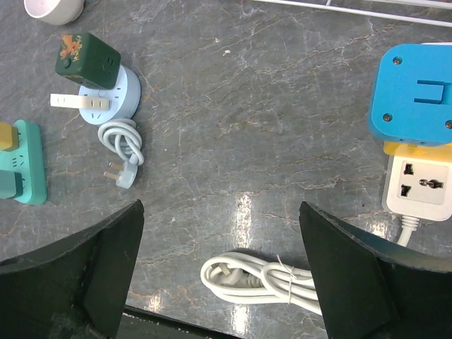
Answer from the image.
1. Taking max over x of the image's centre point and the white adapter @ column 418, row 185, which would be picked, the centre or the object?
the object
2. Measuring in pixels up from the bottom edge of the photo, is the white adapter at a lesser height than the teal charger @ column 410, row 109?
yes
